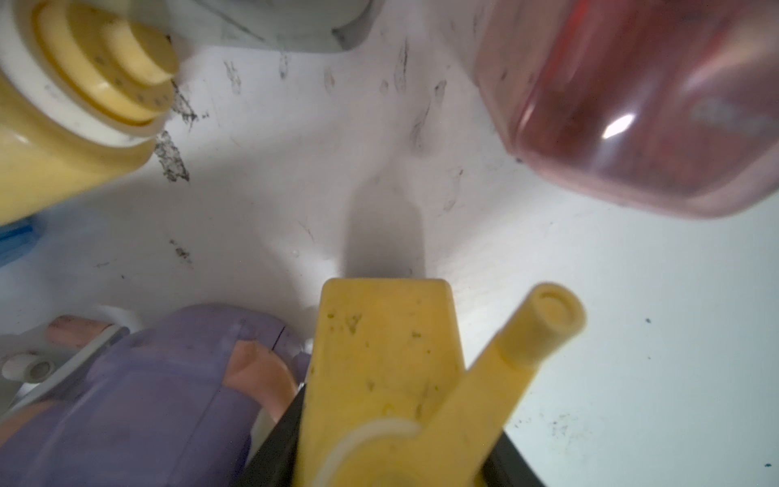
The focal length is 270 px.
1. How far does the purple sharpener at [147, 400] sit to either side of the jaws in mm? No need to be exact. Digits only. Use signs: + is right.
-71
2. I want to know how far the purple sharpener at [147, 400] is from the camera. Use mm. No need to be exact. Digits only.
80
